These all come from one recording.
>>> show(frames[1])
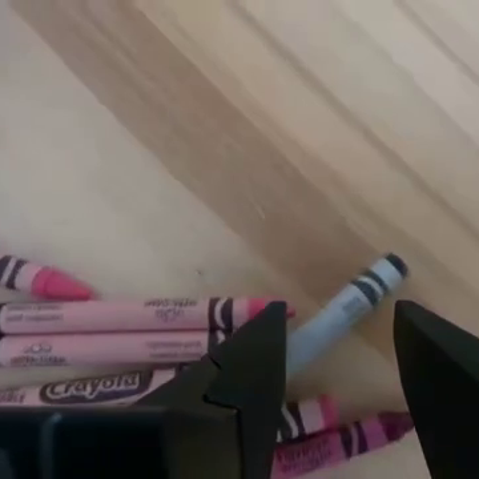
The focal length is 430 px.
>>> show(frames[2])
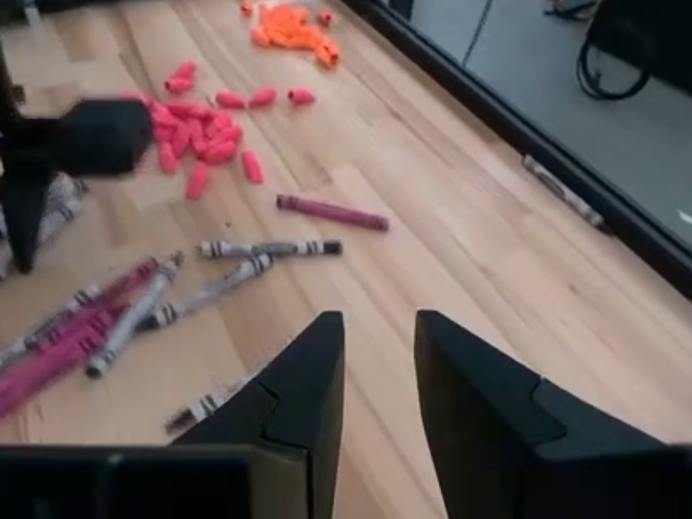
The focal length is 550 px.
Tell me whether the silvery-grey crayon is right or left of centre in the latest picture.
Left.
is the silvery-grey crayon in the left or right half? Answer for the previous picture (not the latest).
Right.
